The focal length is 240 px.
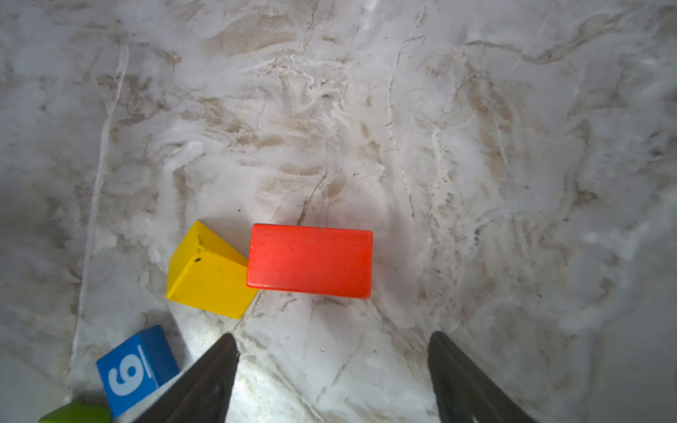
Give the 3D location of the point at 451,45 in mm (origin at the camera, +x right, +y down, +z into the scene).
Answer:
(76, -99, 153)

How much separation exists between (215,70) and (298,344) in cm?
17.9

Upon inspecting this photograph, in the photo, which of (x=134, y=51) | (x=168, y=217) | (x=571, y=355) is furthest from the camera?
(x=134, y=51)

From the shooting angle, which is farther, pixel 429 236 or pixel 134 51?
pixel 134 51

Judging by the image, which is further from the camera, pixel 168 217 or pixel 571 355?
pixel 168 217

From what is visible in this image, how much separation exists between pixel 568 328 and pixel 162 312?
22.9cm

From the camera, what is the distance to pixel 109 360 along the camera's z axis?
0.129 metres

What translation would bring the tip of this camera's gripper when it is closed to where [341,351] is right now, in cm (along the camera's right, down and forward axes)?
(0.6, 2.4, 3.8)

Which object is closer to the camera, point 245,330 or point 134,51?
point 245,330

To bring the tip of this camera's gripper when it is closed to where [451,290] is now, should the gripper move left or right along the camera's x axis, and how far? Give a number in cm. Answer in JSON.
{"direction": "right", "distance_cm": 6.7}

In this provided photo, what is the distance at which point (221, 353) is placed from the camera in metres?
0.081

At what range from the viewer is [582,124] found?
0.138 metres

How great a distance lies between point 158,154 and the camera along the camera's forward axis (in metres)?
0.162

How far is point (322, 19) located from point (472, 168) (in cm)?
13.7

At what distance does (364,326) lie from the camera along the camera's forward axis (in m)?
0.133

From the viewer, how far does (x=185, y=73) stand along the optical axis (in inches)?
6.68

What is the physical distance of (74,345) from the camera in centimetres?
14.8

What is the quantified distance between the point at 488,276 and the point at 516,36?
142 mm

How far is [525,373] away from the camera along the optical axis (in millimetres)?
123

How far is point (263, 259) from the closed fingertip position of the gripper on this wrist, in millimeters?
48

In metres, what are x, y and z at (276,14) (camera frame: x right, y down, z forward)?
(-0.040, -0.130, 0.169)

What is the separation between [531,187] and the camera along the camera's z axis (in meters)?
0.136

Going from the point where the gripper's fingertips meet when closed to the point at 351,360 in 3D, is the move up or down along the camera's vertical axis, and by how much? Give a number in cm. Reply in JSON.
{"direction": "down", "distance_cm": 2.8}

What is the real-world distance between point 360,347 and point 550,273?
0.110 m

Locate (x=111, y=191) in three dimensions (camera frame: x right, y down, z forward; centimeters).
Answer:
(-15.1, -1.2, 16.1)

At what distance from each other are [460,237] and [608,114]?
10.9 centimetres

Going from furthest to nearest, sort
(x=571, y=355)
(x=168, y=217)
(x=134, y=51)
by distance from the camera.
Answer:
(x=134, y=51), (x=168, y=217), (x=571, y=355)
